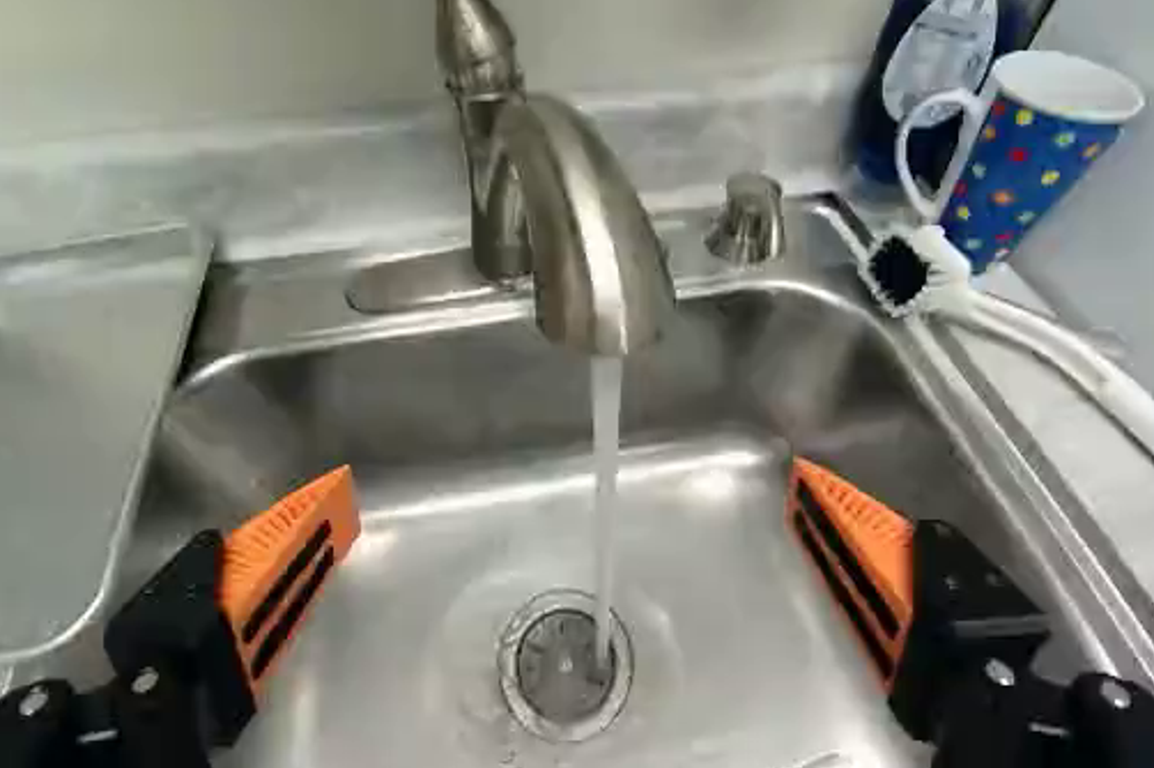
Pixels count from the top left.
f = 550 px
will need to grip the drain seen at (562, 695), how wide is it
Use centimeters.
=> 11.1 centimetres
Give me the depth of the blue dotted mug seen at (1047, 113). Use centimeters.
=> 33.0 centimetres
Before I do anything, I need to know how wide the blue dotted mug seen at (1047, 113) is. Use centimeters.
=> 9.4 centimetres
